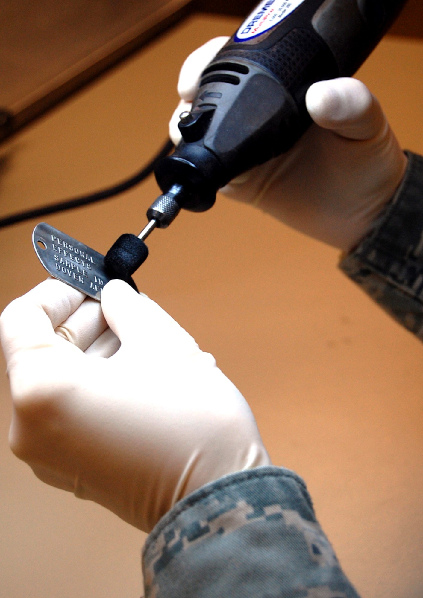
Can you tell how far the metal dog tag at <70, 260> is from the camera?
14.8 in
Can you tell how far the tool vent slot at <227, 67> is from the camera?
16.1 in
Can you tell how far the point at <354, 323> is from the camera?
22.8 in
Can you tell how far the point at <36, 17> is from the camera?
22.9 in
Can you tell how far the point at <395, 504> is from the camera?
19.5 in
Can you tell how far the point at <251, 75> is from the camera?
15.8 in
